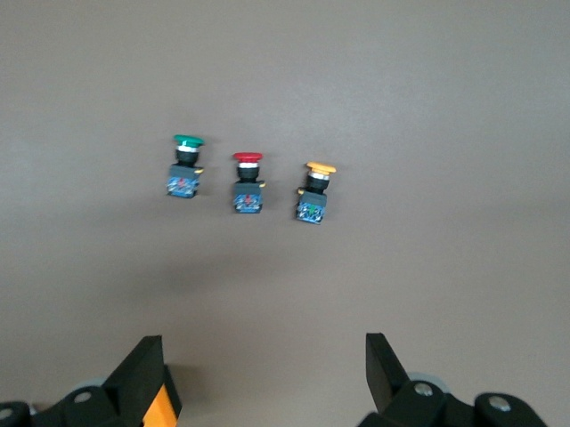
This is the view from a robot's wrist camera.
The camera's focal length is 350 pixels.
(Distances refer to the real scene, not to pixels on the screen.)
Between the spot at pixel <170, 108> and the spot at pixel <37, 395>, the distance is 47.2 centimetres.
The spot at pixel <295, 124> lies at roughly 46.3 centimetres from the camera.
The camera sees the spot at pixel <170, 108> at a depth of 45.2 centimetres.
From the look of it, the spot at pixel <223, 129> is 46.0 centimetres from the camera.
The segment joining the spot at pixel <423, 237> and the spot at pixel <132, 299> has a length of 43.1 centimetres.
The camera depth at the spot at pixel <423, 237> is 49.8 centimetres.
